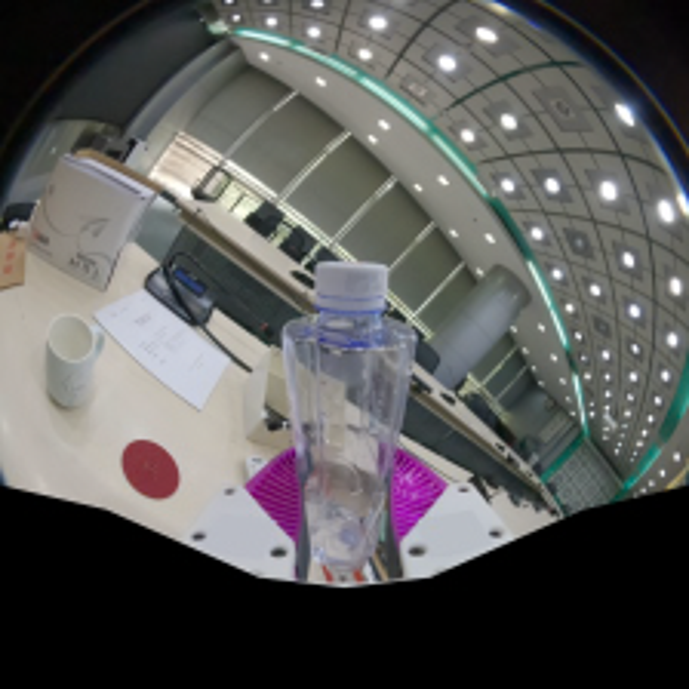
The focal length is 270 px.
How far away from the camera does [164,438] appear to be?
12.39 inches

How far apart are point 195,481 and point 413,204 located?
5.95m

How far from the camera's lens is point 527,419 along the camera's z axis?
24.048 feet

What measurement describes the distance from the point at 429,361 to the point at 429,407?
1.42m

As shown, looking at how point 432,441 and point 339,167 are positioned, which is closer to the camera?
point 432,441

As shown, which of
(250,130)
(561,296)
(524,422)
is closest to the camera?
(561,296)

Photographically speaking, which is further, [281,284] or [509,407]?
[509,407]

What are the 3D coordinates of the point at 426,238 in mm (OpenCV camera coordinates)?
(1790, -2347, 5527)

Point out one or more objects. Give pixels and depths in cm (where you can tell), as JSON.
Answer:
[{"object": "white cup", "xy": [72, 361]}, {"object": "white paper sheet", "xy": [161, 346], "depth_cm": 44.4}, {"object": "clear plastic water bottle", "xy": [349, 395]}, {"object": "red round coaster", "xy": [152, 465], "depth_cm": 26.2}]

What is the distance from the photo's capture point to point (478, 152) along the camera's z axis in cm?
209.3

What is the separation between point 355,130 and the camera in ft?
12.27

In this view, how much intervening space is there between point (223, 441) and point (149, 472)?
0.17 meters

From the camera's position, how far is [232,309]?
171.5cm

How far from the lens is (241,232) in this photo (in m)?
1.87

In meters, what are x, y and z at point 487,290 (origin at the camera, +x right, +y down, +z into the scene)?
(2.558, -0.948, 4.325)

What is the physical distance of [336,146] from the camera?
4072 mm

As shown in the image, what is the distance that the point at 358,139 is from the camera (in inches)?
160.16

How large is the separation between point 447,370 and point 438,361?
0.97 metres
